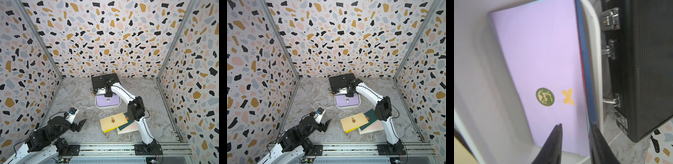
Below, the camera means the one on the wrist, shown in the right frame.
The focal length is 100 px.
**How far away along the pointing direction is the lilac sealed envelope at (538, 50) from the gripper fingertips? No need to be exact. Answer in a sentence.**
The approach depth from the fingertips to the lilac sealed envelope at (538, 50) is about 0.06 m.

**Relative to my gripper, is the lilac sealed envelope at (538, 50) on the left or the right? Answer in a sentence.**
The lilac sealed envelope at (538, 50) lies to the gripper's left.

